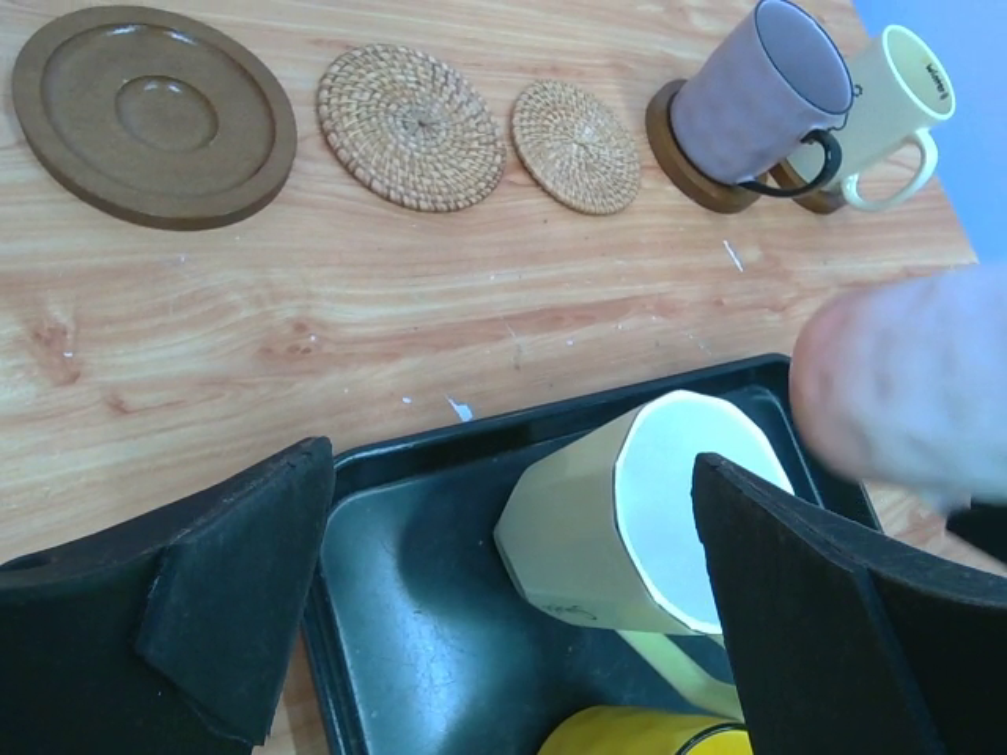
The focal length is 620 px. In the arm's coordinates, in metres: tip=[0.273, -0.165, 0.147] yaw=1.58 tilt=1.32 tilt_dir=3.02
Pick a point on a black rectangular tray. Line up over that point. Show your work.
Black rectangular tray: pixel (431, 659)
Where the gripper would land: (371, 539)
Error right in the image ≈ 0.032 m
Error up in the image ≈ -0.046 m
Image right, in the arm's axes = (cos(yaw), sin(yaw)) = (cos(1.58), sin(1.58)) = (-0.009, 1.000)
Image up, in the arm's axes = (-sin(yaw), cos(yaw)) = (-1.000, -0.009)
Move = error right × image right + error up × image up = 0.032 × (-0.009, 1.000) + (-0.046) × (-1.000, -0.009) = (0.046, 0.032) m
Goal = tip + move = (0.273, -0.165) + (0.046, 0.032) = (0.319, -0.133) m
Length of the move = √(0.046² + 0.032²) = 0.056 m
Lined up already (within 0.02 m)? 0.056 ≥ 0.02, so no
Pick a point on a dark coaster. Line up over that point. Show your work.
Dark coaster: pixel (145, 109)
Where the gripper would land: (371, 539)
Error right in the image ≈ -0.125 m
Error up in the image ≈ 0.173 m
Image right, in the arm's axes = (cos(yaw), sin(yaw)) = (cos(1.58), sin(1.58)) = (-0.009, 1.000)
Image up, in the arm's axes = (-sin(yaw), cos(yaw)) = (-1.000, -0.009)
Move = error right × image right + error up × image up = -0.125 × (-0.009, 1.000) + 0.173 × (-1.000, -0.009) = (-0.172, -0.127) m
Goal = tip + move = (0.273, -0.165) + (-0.172, -0.127) = (0.101, -0.292) m
Length of the move = √((-0.172)² + (-0.127)²) = 0.214 m
Lined up already (within 0.02 m)? 0.214 ≥ 0.02, so no
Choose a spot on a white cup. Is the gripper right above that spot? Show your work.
White cup: pixel (903, 90)
Where the gripper would land: (371, 539)
Error right in the image ≈ 0.309 m
Error up in the image ≈ 0.318 m
Image right, in the arm's axes = (cos(yaw), sin(yaw)) = (cos(1.58), sin(1.58)) = (-0.009, 1.000)
Image up, in the arm's axes = (-sin(yaw), cos(yaw)) = (-1.000, -0.009)
Move = error right × image right + error up × image up = 0.309 × (-0.009, 1.000) + 0.318 × (-1.000, -0.009) = (-0.321, 0.306) m
Goal = tip + move = (0.273, -0.165) + (-0.321, 0.306) = (-0.048, 0.141) m
Length of the move = √((-0.321)² + 0.306²) = 0.443 m
Lined up (within 0.02 m)? 0.443 ≥ 0.02, so no
